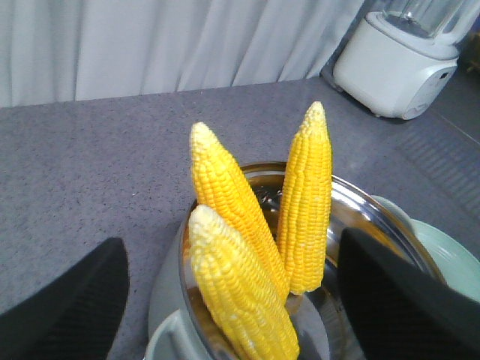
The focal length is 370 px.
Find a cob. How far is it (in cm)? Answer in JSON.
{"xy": [304, 217], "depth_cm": 34.6}
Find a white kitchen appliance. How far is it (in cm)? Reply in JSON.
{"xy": [397, 61], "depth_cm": 76.0}
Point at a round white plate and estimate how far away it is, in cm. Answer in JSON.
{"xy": [459, 266], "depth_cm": 54.0}
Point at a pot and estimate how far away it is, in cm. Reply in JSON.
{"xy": [184, 331], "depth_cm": 24.7}
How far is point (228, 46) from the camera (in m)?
0.699
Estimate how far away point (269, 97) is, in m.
0.775
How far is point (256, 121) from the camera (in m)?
0.694
